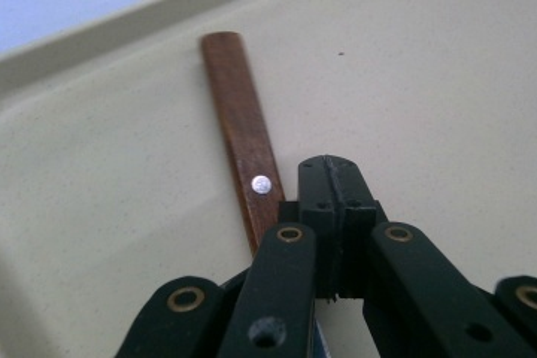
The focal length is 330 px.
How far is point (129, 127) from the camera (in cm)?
11.2
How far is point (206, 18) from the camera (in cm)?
13.4
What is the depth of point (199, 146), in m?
0.114
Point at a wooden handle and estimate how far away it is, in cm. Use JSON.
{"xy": [239, 112], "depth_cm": 11.3}
